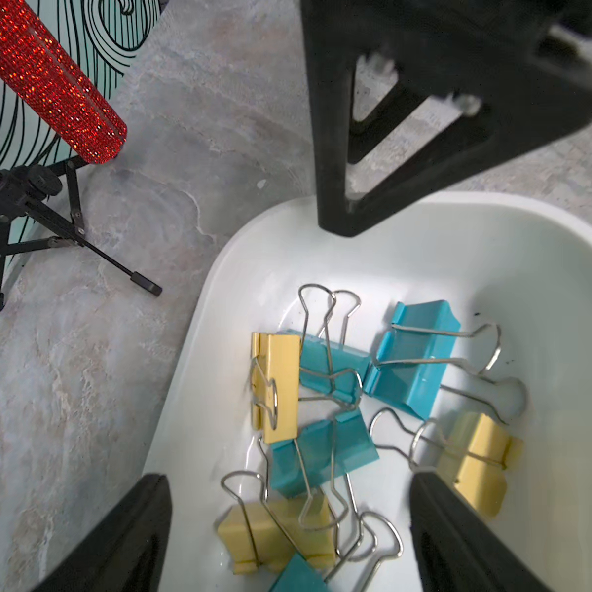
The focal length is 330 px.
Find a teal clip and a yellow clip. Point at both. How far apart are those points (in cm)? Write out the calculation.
Teal clip: at (351, 442), depth ≈ 16.1 cm
Yellow clip: at (276, 350), depth ≈ 17.7 cm
Difference in the image plane ≈ 5.4 cm
Depth difference = 17.7 − 16.1 = 1.6 cm
Distance = √(difference in the image plane² + depth difference²) = √(5.4² + 1.6²) = 5.6 cm
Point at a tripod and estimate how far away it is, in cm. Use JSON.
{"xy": [25, 181], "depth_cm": 24.6}
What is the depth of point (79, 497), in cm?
21.5
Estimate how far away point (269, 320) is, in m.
0.194
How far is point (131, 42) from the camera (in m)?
0.431
